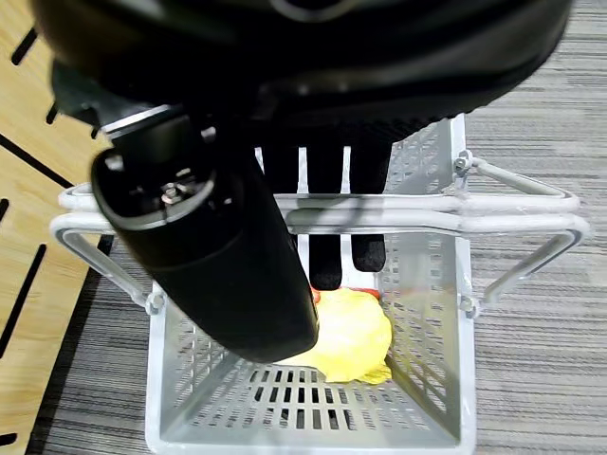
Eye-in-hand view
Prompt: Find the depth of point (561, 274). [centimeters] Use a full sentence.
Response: Looking through the camera, point (561, 274) is about 57.3 cm away.

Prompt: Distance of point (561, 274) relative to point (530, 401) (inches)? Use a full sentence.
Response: Point (530, 401) and point (561, 274) sit about 10.1 in from each other.

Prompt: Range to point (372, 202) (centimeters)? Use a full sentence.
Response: Relative to the camera, point (372, 202) sits at a depth of 10.2 cm.

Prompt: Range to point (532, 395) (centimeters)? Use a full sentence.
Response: The distance from the camera to point (532, 395) is 50.0 cm.

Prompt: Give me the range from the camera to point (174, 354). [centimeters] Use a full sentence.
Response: From the viewpoint of this photo, point (174, 354) is 24.0 cm away.

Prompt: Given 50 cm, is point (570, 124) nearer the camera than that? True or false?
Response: False.

